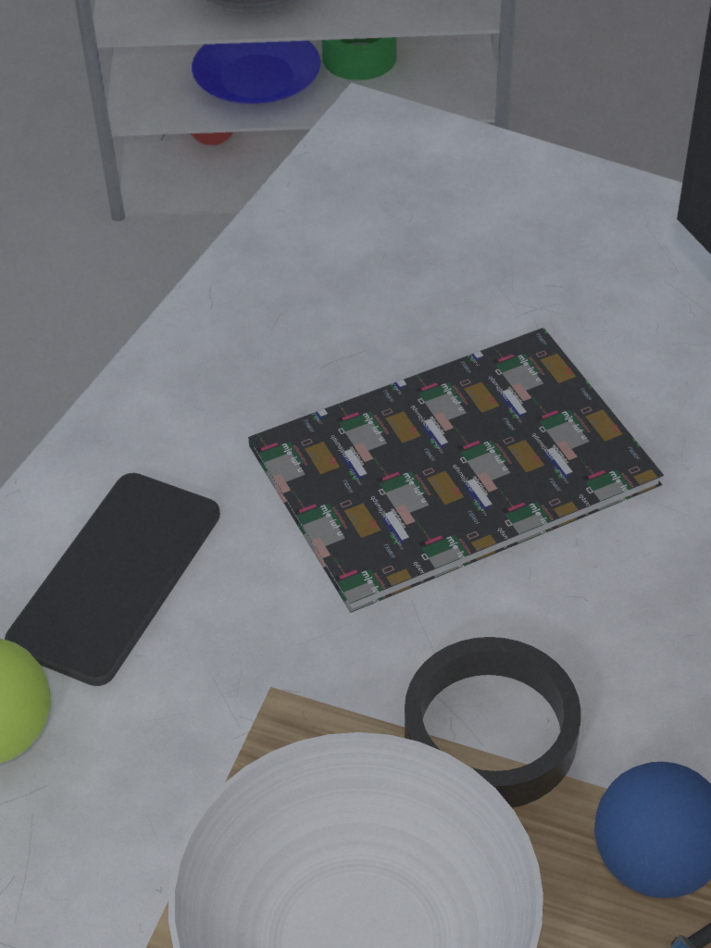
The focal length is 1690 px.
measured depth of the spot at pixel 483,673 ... 0.943 meters.
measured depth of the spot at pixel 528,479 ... 1.026 meters.
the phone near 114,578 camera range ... 0.985 meters.
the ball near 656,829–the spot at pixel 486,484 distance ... 0.277 meters.
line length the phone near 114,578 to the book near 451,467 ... 0.215 meters.
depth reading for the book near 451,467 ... 1.033 meters.
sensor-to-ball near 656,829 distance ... 0.810 meters.
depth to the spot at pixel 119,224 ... 2.420 meters.
